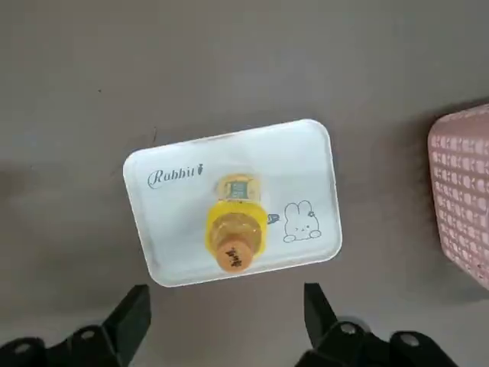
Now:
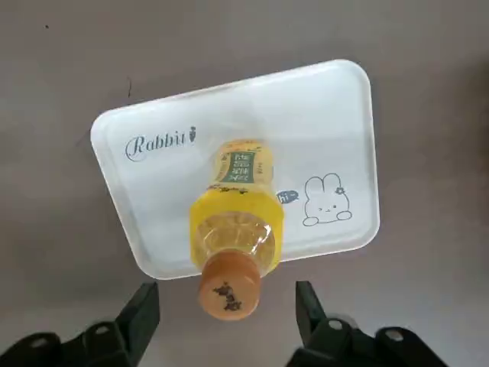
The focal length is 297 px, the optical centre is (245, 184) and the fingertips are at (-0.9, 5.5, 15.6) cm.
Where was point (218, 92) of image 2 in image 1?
[220, 139]
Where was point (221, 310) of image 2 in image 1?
[229, 266]
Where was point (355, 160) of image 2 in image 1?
[321, 191]
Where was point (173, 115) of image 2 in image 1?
[186, 155]
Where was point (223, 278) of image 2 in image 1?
[232, 243]
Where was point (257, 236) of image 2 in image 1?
[251, 228]
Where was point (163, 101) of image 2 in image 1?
[179, 145]
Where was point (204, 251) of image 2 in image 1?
[216, 237]
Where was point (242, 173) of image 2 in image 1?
[239, 194]
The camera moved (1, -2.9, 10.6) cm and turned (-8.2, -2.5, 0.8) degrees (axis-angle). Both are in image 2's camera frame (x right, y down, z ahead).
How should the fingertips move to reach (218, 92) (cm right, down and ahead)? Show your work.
In image 1: (220, 139)
Lens distortion: small, but the parallax is too slight for a reliable depth
Depth ≈ 31.5 cm
Right of the camera = (x − centre x) × depth / focal length = (218 − 245) × 31.5 / 297 = -2.9 cm
Down from the camera = (y − centre y) × depth / focal length = (92 − 184) × 31.5 / 297 = -9.8 cm
Offset = (right, down, depth) − fingertips = (-2.9, -9.8, 31.5) − (-0.9, 5.5, 15.6) = (-2.0, -15.3, 15.9) cm
Would the fingertips close on that exact spot? no
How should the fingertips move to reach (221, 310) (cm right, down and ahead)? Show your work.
In image 1: (229, 266)
Lens distortion: small
Corrected for the turn = (229, 266) rotated by (8.2, 2.5, -0.8) degrees = (243, 222)
Disparity in y = 222 − 310 = -88 px
Pixels from centre = 222 − 184 = 38 px
Depth = (focal length × move down − pixels from centre × move ahead) / disparity = (297 × (-2.9) − 38 × 10.6) / (-88) = (-861.3 − 402.8) / (-88) = -1264.1 / (-88) = 14.4 cm
Right of the camera = (x − centre x) × depth / focal length = (221 − 245) × 14.4 / 297 = -1.2 cm
Down from the camera = (y − centre y) × depth / focal length = (310 − 184) × 14.4 / 297 = 6.1 cm
Offset = (right, down, depth) − fingertips = (-1.2, 6.1, 14.4) − (-0.9, 5.5, 15.6) = (-0.3, 0.6, -1.2) cm
Would the fingertips close on that exact spot? yes
